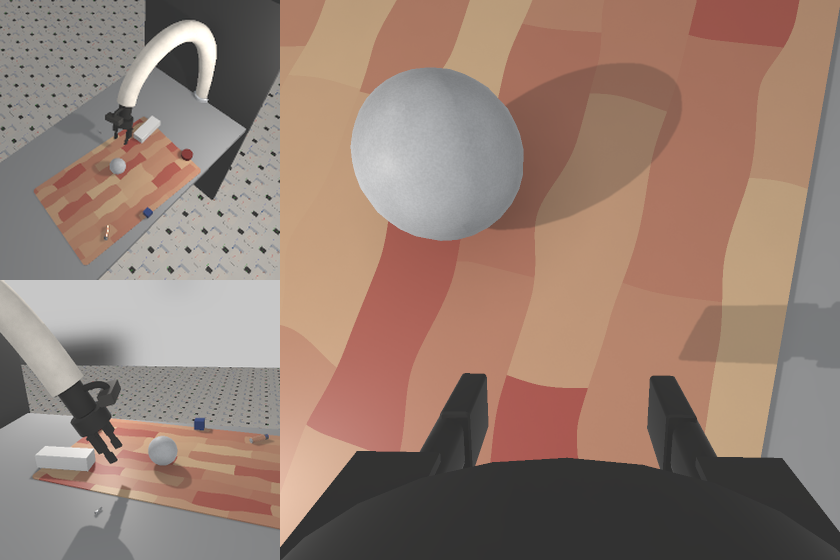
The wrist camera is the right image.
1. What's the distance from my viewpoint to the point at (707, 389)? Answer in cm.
~16.9 cm
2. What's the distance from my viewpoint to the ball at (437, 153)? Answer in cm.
~14.1 cm
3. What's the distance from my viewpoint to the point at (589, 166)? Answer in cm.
~19.9 cm
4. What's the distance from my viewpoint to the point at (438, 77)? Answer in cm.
~14.8 cm
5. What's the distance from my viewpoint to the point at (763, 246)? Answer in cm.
~17.9 cm
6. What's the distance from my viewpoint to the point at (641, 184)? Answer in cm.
~19.3 cm
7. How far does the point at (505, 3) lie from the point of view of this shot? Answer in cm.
~22.9 cm
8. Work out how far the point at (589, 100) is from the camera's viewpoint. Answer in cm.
~20.8 cm
